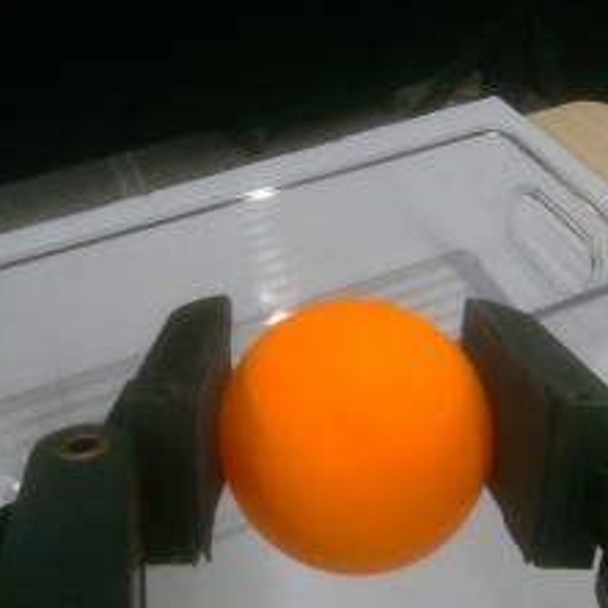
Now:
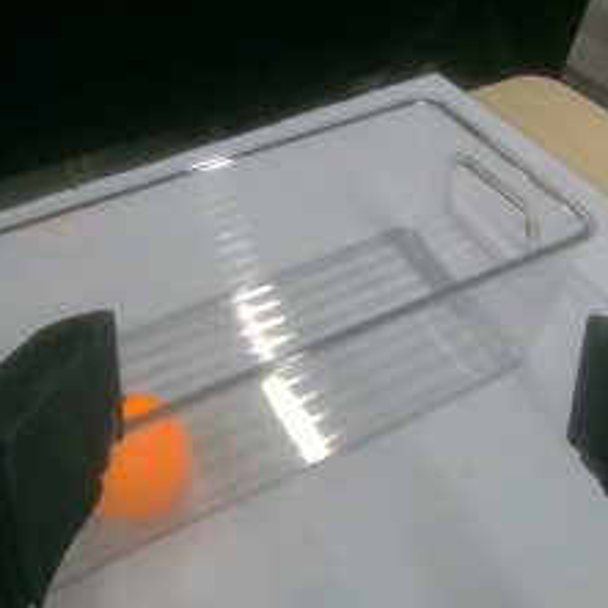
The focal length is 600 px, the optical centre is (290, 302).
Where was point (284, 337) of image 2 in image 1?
hidden
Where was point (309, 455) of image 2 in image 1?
hidden
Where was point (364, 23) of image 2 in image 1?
[412, 33]
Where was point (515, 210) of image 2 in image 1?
[580, 242]
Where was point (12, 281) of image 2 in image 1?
[102, 286]
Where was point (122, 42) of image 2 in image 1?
[174, 44]
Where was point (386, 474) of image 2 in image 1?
hidden
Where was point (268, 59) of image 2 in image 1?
[314, 65]
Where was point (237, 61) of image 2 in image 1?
[284, 66]
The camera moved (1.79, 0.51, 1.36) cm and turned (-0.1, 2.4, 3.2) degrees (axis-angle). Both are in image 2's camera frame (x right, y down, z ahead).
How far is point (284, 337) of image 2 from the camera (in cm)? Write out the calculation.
Match in image 1: hidden, so can't triangulate
Depth ≈ 25.9 cm
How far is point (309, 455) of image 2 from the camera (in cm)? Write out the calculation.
Match in image 1: hidden, so can't triangulate
Depth ≈ 22.0 cm
